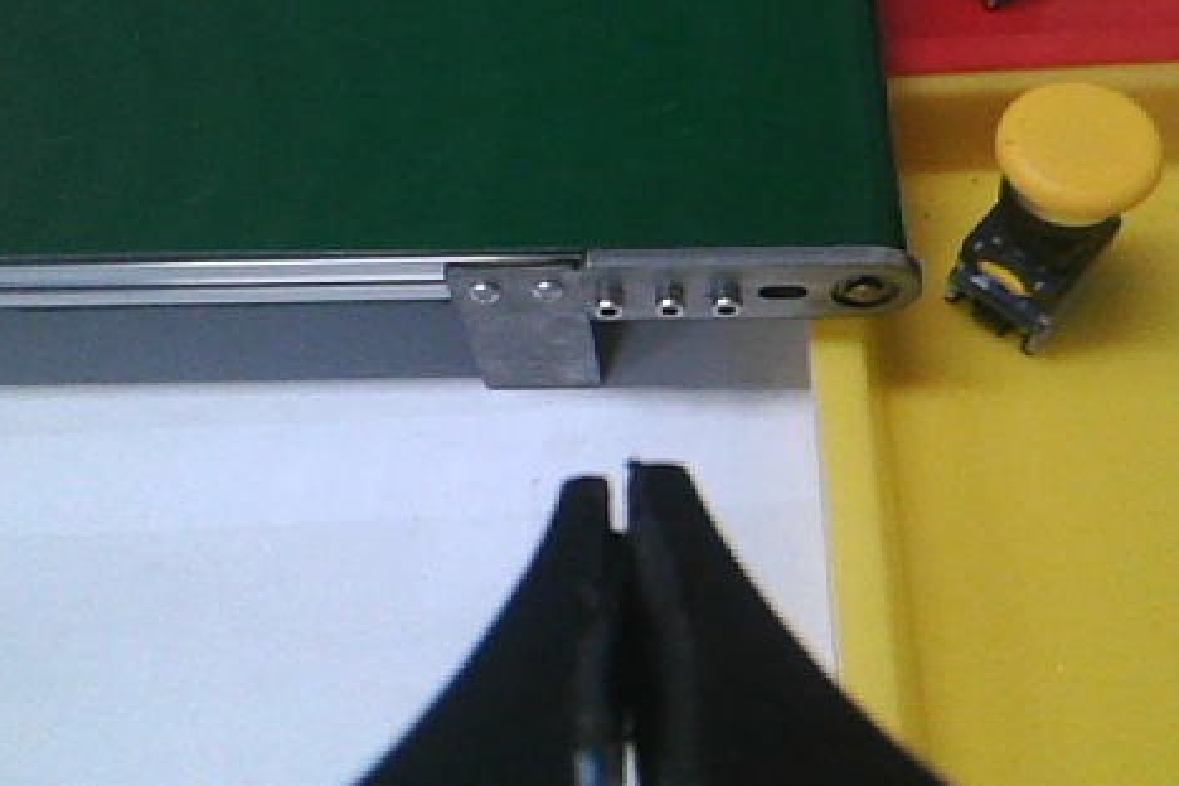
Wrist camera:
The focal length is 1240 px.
which way should the yellow tray at (1129, 555) move sideways to be horizontally centered in the image? one word please.
Options: right | left
left
i want the yellow button at (1079, 144) where the yellow tray at (1129, 555) is. how far left/right, up/down and forward/back in camera terms?
Options: right: 2.1 cm / down: 10.3 cm / forward: 2.4 cm | left: 2.1 cm / down: 10.3 cm / forward: 2.4 cm | right: 2.1 cm / up: 10.3 cm / forward: 2.4 cm | left: 2.1 cm / up: 10.3 cm / forward: 2.4 cm
right: 2.1 cm / down: 10.3 cm / forward: 2.4 cm
Is the yellow button narrower than a width of 7.5 cm?
Options: No | Yes
Yes
